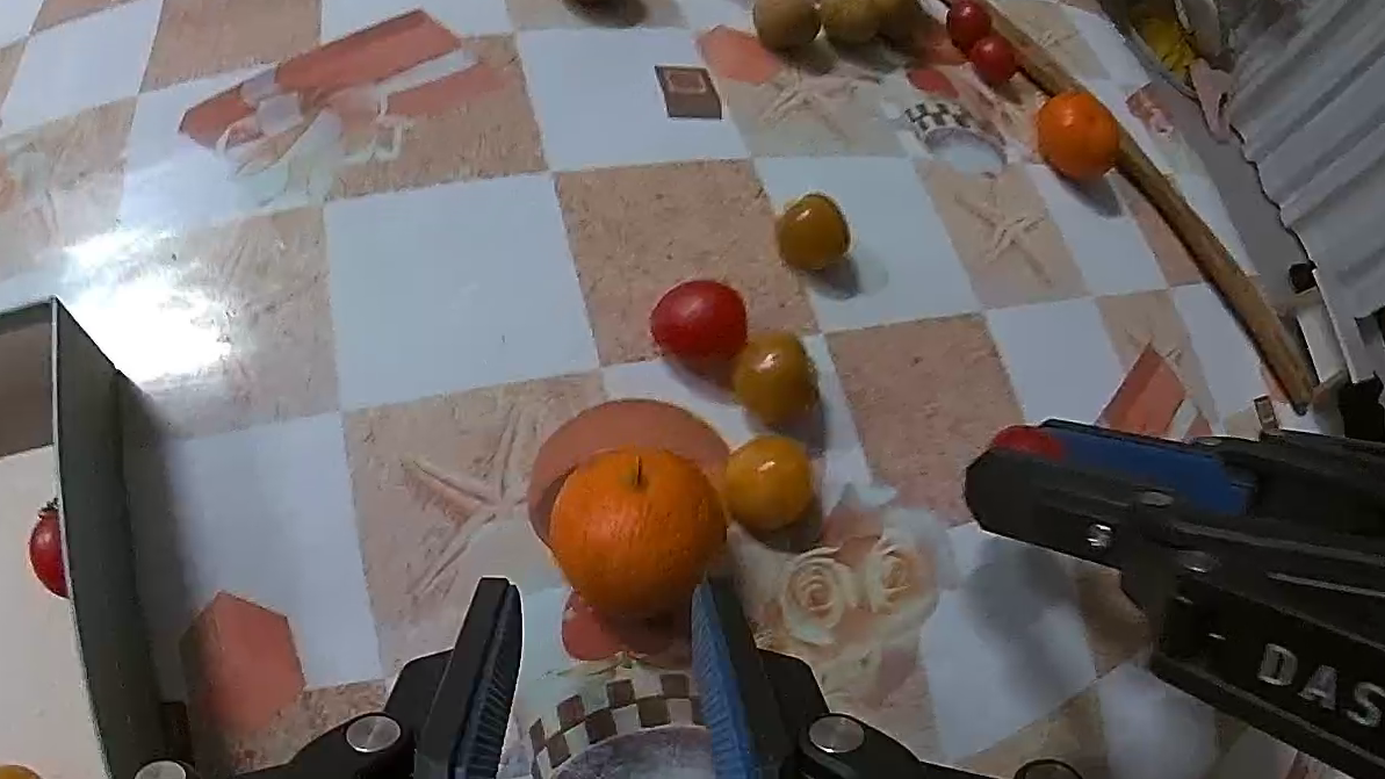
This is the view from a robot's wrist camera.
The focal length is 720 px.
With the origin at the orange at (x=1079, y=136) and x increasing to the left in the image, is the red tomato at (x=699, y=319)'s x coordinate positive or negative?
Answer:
positive
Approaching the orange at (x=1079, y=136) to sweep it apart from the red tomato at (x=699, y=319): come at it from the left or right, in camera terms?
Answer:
left
